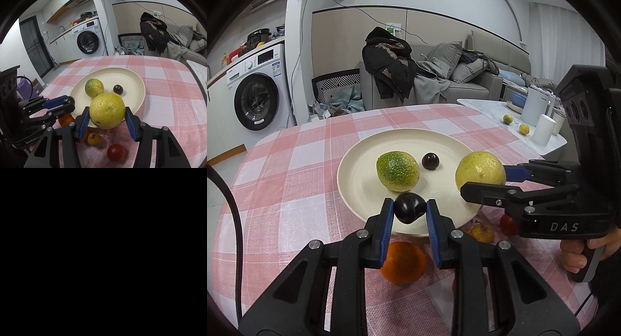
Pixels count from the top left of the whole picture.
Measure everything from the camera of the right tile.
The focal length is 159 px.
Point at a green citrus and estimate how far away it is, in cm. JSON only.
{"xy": [398, 171], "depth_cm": 17.5}
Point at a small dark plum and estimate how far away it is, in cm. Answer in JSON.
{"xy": [430, 161], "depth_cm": 23.0}
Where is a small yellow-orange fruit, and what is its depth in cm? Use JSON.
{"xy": [481, 233], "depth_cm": 13.6}
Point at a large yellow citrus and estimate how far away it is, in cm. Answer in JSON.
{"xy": [480, 171], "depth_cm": 14.0}
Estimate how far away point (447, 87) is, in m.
1.183
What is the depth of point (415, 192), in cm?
20.2
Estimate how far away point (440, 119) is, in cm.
39.9
